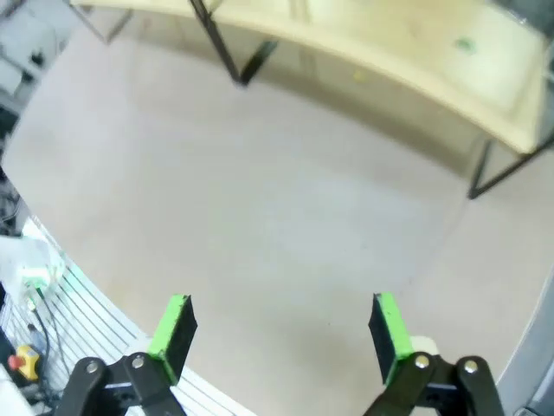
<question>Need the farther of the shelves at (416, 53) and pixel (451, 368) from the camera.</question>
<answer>The shelves at (416, 53).</answer>
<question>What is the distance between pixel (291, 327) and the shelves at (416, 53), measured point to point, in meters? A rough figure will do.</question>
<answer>0.37 m.</answer>
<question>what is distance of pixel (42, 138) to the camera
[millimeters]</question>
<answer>577 mm.</answer>
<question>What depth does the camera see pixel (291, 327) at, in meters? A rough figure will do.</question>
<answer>0.41 m.</answer>
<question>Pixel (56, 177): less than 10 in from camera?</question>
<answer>No.</answer>
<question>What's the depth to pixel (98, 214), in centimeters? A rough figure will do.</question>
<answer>50 cm.</answer>
